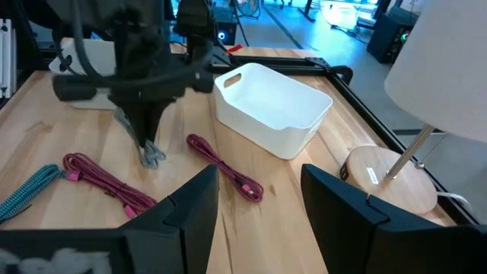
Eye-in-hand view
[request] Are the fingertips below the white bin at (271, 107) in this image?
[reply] yes
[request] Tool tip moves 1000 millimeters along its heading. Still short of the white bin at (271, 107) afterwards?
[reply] no
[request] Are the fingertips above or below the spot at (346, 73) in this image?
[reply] below
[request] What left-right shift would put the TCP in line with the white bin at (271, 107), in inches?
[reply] 2.0 to the right
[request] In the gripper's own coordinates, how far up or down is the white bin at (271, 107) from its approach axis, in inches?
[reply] 3.0 down
